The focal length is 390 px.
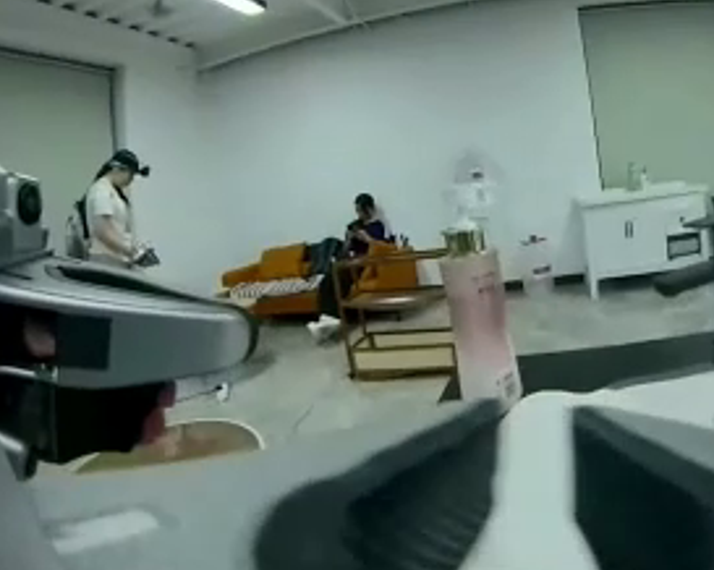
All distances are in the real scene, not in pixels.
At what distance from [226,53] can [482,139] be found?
9.673 feet

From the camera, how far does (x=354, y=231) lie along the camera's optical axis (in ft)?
11.87

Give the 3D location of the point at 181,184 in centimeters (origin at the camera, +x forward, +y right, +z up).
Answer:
(436.2, -190.1, 98.7)

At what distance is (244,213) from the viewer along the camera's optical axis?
180.08 inches

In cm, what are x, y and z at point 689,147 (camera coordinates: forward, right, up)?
(245.0, 280.0, 114.9)

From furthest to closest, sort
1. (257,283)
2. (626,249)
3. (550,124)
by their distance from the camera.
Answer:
(257,283), (550,124), (626,249)

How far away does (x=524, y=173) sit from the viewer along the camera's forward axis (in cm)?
309.3

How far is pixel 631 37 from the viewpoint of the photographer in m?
2.43

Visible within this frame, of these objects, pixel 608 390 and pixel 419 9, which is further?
pixel 419 9

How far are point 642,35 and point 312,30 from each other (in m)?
3.15

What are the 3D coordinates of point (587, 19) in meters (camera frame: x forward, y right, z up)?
(2.565, 1.852, 2.351)

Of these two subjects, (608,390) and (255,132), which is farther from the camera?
(255,132)

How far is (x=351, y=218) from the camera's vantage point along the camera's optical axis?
3.97m

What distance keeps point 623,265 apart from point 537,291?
79.6 centimetres

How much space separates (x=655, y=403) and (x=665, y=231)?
2.76 metres

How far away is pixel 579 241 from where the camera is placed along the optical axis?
9.853 feet

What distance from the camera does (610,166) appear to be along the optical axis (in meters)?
2.81

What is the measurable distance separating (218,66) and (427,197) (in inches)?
115.31

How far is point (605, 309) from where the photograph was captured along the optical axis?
2.42m

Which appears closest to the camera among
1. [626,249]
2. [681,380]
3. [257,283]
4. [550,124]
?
[681,380]

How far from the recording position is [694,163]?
246.4cm

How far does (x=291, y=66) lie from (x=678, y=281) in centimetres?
435.3

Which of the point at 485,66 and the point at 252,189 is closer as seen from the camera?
the point at 485,66
